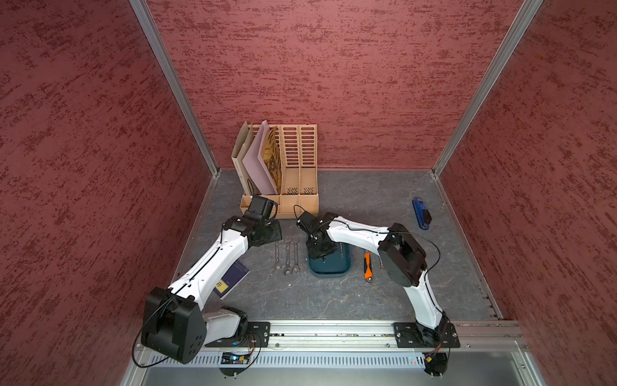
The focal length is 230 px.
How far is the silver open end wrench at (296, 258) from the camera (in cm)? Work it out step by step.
Endpoints: (296, 244), (296, 273)
Real size ≈ 11.2 cm
Size in pixels = 273 - 244 = 29 px
Depth = focal length · real size / size in pixels = 230 · 11.2 / 29 = 88.8 cm
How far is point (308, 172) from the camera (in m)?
1.24
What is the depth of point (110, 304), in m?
0.64
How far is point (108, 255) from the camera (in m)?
0.63
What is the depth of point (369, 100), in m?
0.96
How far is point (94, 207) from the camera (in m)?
0.59
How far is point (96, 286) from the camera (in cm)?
59.8
